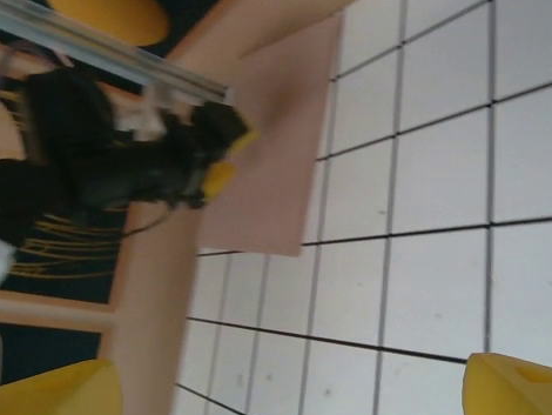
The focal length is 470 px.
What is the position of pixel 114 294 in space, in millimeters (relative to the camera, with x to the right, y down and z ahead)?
(-254, 137, 730)

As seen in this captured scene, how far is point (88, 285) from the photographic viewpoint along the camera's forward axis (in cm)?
71.2

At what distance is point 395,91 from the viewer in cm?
46.4

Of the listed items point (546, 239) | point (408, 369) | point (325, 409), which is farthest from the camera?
point (325, 409)

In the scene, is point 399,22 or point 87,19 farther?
point 87,19

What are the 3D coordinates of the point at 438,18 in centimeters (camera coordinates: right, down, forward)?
(15.4, -17.9, 43.7)

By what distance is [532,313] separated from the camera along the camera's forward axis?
0.301 metres

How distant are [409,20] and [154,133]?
0.935 ft

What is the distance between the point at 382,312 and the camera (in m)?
0.407

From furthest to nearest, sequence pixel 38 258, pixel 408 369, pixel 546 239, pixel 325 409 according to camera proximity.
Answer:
pixel 38 258 > pixel 325 409 > pixel 408 369 > pixel 546 239

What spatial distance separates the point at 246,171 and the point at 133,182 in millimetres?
281

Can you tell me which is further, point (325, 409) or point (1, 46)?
point (1, 46)

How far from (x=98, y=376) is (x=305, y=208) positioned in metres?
0.462

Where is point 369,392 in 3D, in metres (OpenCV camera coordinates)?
(0.081, 0.159, 0.397)

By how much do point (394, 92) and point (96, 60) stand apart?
1.673 feet

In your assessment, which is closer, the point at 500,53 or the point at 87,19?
the point at 500,53

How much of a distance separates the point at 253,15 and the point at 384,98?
267mm

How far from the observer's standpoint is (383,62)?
19.22 inches

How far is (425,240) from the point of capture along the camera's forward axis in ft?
1.268

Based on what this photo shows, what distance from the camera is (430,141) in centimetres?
41.0

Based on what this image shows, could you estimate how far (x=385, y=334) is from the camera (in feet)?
1.305

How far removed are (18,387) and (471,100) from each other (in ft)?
1.274

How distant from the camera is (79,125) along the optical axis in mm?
397
